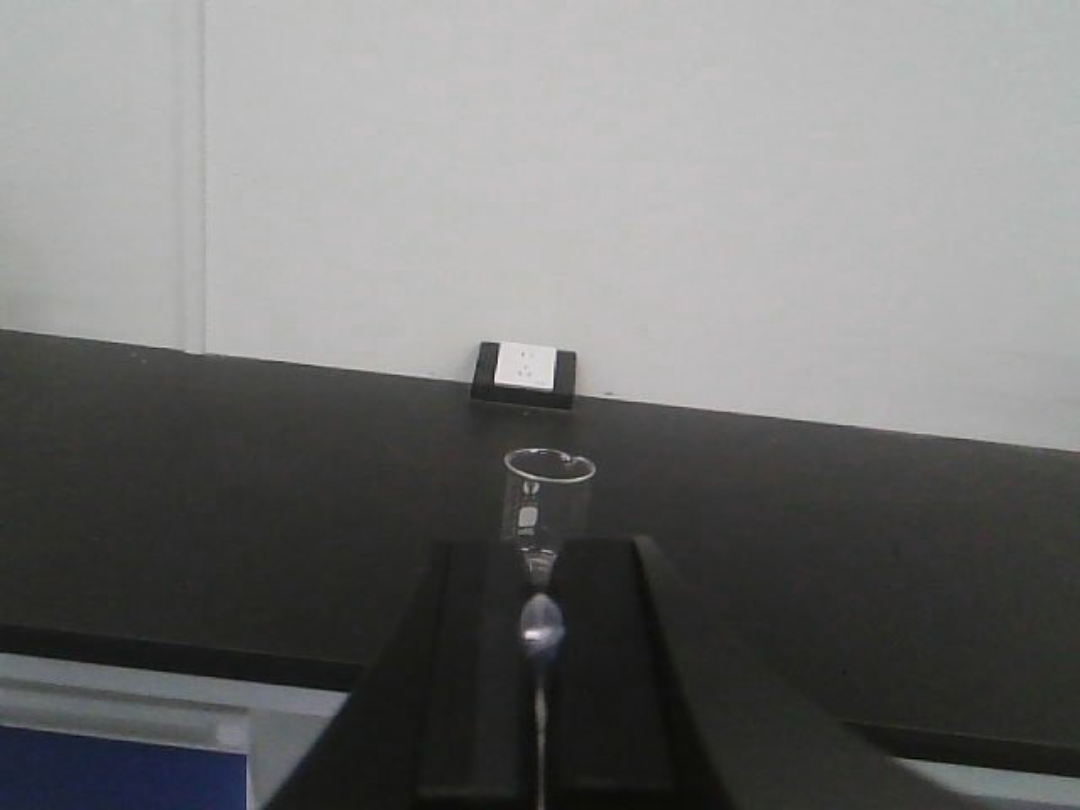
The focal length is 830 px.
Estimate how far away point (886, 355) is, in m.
1.243
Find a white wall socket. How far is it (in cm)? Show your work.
Location: (523, 367)
Opposite edges: (497, 363), (554, 369)
Size in pixels = sqrt((554 - 497)^2 + (369 - 363)^2) = 57 px
Physical size: about 8.4 cm
Distance = focal length * physical size / size in pixels = 830 * 8.4 / 57 = 122.3 cm
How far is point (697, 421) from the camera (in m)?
1.204
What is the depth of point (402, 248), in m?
1.223
